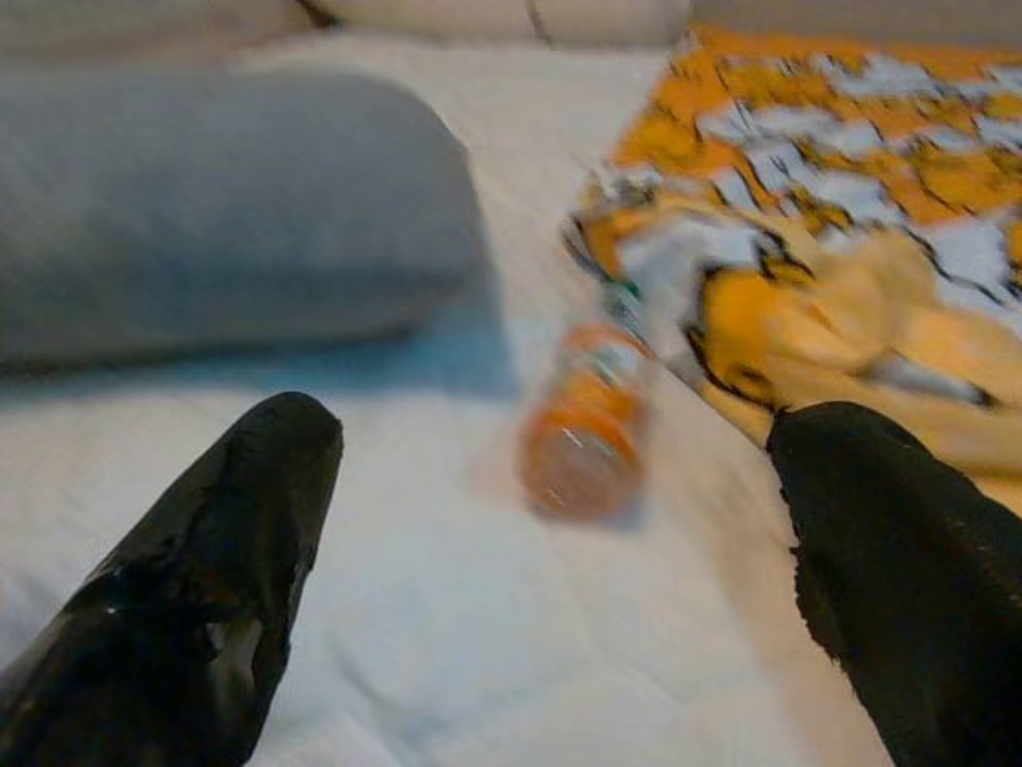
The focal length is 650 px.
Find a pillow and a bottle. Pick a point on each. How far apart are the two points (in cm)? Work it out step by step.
Pillow: at (615, 23), depth ~ 108.4 cm
Bottle: at (580, 464), depth ~ 30.4 cm
Difference in the image plane ~ 65.3 cm
Depth difference = 108.4 - 30.4 = 78.0 cm
Distance = sqrt(difference in the image plane**2 + depth difference**2) = sqrt(65.3**2 + 78.0**2) = 101.7 cm
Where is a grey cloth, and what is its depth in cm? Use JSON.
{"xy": [186, 211], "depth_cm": 33.9}
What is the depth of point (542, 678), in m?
0.28
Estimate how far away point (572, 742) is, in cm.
26.2
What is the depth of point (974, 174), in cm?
63.9
